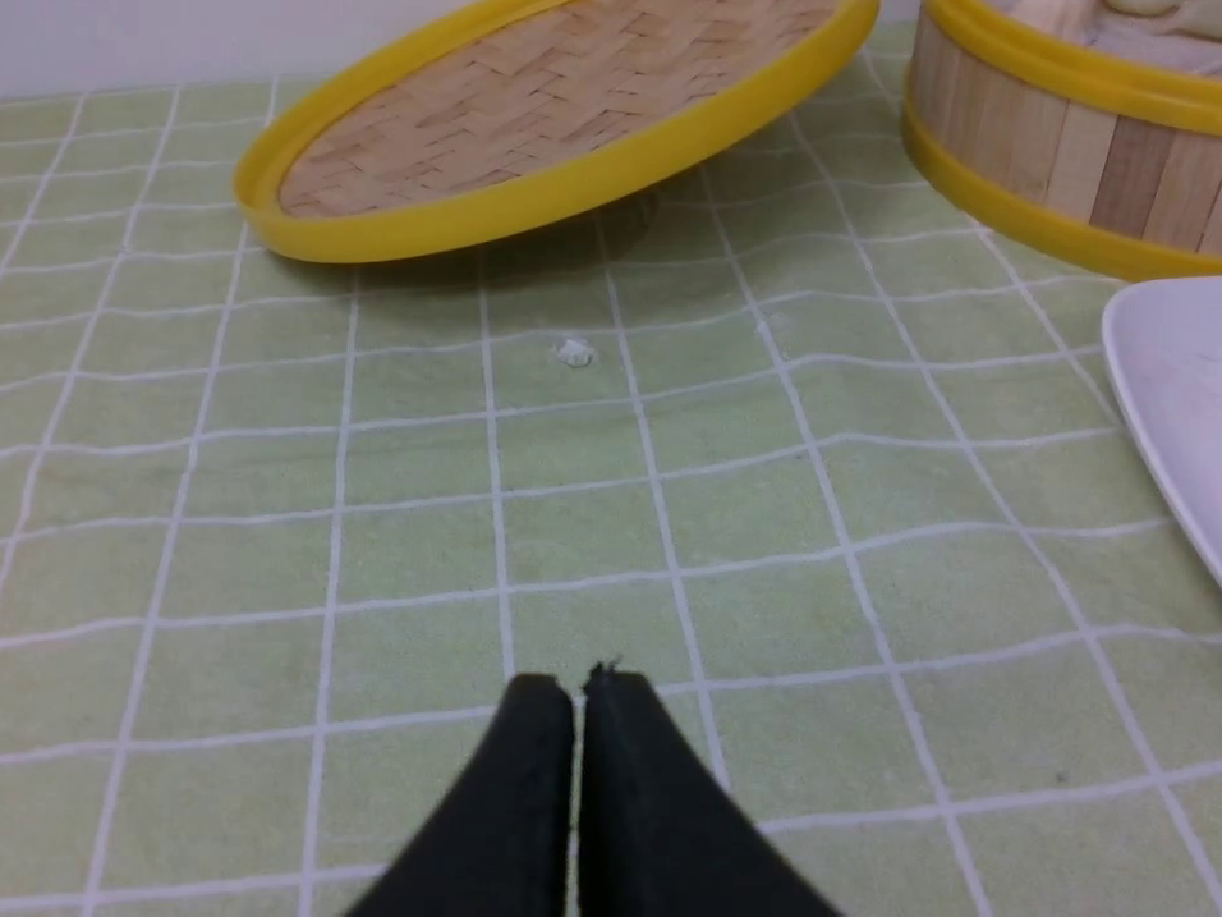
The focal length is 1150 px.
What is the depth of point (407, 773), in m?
0.276
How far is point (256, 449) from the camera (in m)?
0.367
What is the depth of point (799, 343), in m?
0.390
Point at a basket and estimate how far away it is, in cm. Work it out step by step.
Position in the image: (1163, 173)
Edge pixels: (1107, 273), (1160, 69)
Size in pixels = √((1160 - 1107)² + (273 - 69)²) = 211 px
Physical size ≈ 7.0 cm
Distance = focal length · physical size / size in pixels = 1150 · 7.0 / 211 = 38.2 cm
